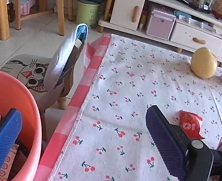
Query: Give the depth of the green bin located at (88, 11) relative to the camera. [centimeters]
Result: 138.4 cm
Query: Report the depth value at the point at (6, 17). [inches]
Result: 40.0 in
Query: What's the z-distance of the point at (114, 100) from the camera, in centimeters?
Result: 30.5 cm
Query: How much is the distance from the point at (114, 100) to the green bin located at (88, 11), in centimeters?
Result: 130.7 cm
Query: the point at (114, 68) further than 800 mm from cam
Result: no
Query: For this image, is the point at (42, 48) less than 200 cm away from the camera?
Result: yes
